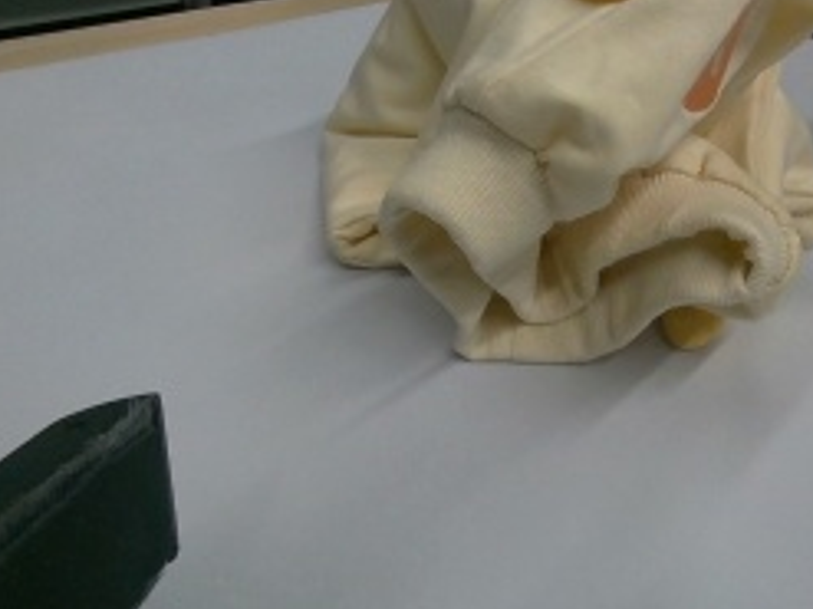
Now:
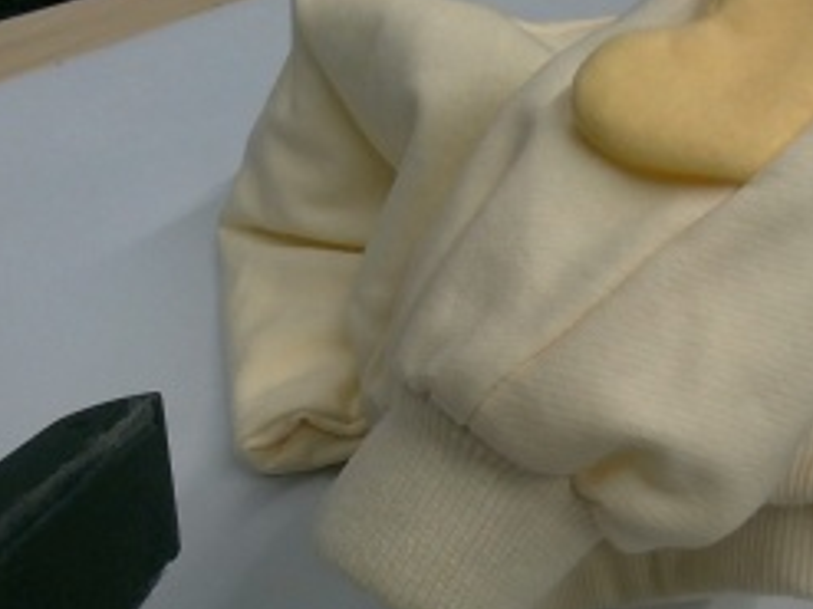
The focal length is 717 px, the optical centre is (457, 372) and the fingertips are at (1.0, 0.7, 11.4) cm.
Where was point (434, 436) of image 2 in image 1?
[460, 126]
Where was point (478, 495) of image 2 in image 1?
[482, 155]
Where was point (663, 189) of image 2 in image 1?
[595, 3]
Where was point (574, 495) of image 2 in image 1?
[536, 164]
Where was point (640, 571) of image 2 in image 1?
[599, 326]
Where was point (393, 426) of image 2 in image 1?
[438, 133]
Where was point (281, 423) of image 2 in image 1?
[360, 223]
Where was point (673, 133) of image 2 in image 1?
out of view
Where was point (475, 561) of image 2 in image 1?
[477, 191]
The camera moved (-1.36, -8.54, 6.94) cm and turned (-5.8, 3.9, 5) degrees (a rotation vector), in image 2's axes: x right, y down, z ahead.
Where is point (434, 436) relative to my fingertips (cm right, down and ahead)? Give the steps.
Same point in image 1: (460, 126)
Lens distortion: small
Corrected for the turn = (460, 126) rotated by (5.8, -3.9, -5) degrees = (385, 44)
Parallax in y = 44 − 436 = -392 px
Pixels from centre = 44 − 372 = -328 px
Depth = (focal length × move down − pixels from centre × move ahead) / parallax = (717 × (-8.54) − (-328) × 6.94) / (-392) = (-6123.18 − (-2276.32)) / (-392) = -3846.86 / (-392) = 9.8 cm
Right of the camera = (x − centre x) × depth / focal length = (434 − 457) × 9.8 / 717 = -0.3 cm
Down from the camera = (y − centre y) × depth / focal length = (436 − 372) × 9.8 / 717 = 0.9 cm
From the fingertips = (right, down, depth) − fingertips = (-0.3, 0.9, 9.8) − (1.0, 0.7, 11.4) = (-1.3, 0.2, -1.6) cm
Would closing now pinch that exact spot? yes
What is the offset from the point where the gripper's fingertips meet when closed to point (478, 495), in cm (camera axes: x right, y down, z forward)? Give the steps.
Same point in image 1: (482, 155)
Lens distortion: small
Corrected for the turn = (482, 155) rotated by (5.8, -3.9, -5) degrees = (410, 74)
Parallax in y = 74 − 495 = -421 px
Pixels from centre = 74 − 372 = -298 px
Depth = (focal length × move down − pixels from centre × move ahead) / parallax = (717 × (-8.54) − (-298) × 6.94) / (-421) = (-6123.18 − (-2068.12)) / (-421) = -4055.06 / (-421) = 9.6 cm
Right of the camera = (x − centre x) × depth / focal length = (478 − 457) × 9.6 / 717 = 0.3 cm
Down from the camera = (y − centre y) × depth / focal length = (495 − 372) × 9.6 / 717 = 1.6 cm
From the fingertips = (right, down, depth) − fingertips = (0.3, 1.6, 9.6) − (1.0, 0.7, 11.4) = (-0.7, 0.9, -1.8) cm
Would closing now pinch that exact spot? yes
